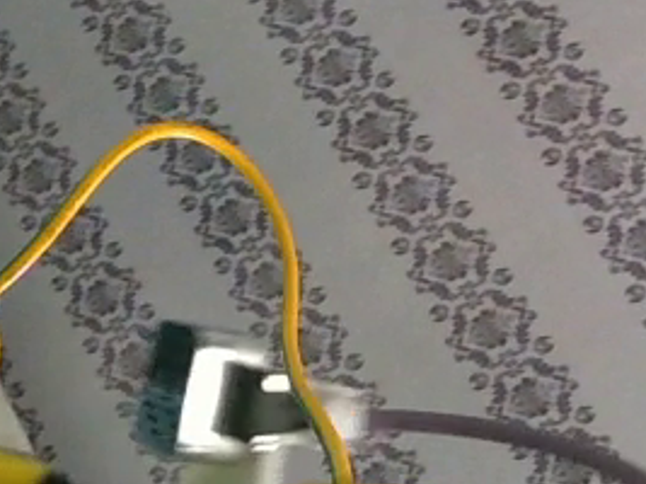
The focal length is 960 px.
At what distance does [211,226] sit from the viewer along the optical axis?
78.1cm

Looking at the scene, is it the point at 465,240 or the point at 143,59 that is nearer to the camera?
the point at 465,240

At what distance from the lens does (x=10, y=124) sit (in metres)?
0.824

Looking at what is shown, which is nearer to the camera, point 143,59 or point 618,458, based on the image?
point 618,458

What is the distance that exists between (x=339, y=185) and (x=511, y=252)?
0.144m

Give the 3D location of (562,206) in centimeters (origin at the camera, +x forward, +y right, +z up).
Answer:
(71.8, 18.1, 2.7)

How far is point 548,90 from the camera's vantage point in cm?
72.0

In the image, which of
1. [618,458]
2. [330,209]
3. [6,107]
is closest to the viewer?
[618,458]

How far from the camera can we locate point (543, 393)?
2.366 feet

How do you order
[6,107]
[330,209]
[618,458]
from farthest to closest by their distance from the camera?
[6,107]
[330,209]
[618,458]

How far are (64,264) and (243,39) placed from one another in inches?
9.54

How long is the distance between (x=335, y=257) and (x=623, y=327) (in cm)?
22.5

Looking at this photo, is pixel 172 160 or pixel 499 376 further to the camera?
pixel 172 160

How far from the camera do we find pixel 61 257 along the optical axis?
81.0cm

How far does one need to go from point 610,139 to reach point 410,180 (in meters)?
0.155

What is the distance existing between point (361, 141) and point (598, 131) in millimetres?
182

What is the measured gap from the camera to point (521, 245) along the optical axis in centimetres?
72.5

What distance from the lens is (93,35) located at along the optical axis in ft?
2.645

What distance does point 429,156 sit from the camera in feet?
2.430

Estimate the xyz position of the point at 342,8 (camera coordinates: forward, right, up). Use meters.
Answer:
(0.757, 0.016, 0.188)

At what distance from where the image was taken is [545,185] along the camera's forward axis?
720 millimetres

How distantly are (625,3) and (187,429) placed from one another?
0.551 meters

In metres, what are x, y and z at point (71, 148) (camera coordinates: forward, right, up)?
(0.811, -0.214, 0.080)
